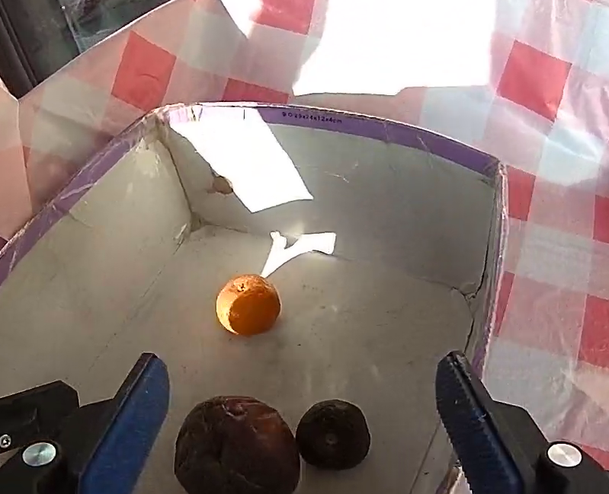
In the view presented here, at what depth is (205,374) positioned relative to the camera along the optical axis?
30.2 cm

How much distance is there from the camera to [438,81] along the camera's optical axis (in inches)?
14.71

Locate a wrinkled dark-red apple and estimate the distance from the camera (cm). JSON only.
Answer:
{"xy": [236, 456], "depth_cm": 20.6}

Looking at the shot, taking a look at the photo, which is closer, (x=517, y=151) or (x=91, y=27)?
(x=517, y=151)

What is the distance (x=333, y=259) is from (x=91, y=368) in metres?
0.200

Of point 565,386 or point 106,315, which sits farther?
point 106,315

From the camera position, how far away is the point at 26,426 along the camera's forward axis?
134 millimetres

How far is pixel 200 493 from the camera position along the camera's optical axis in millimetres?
205

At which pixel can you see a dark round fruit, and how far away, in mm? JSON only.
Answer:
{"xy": [333, 433], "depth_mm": 237}

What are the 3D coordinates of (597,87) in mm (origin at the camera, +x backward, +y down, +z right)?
(-317, -131, 241)

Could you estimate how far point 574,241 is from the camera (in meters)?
0.322

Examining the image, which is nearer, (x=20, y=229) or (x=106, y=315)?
(x=20, y=229)

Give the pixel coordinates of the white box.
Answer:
(488, 272)

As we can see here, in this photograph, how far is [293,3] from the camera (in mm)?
371

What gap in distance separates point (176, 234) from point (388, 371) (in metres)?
0.203

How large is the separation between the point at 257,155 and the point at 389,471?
0.220 metres

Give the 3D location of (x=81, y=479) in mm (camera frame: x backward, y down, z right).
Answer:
(-69, 41, -39)

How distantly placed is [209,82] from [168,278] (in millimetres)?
177

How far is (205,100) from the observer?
0.399 meters

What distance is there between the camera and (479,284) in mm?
288
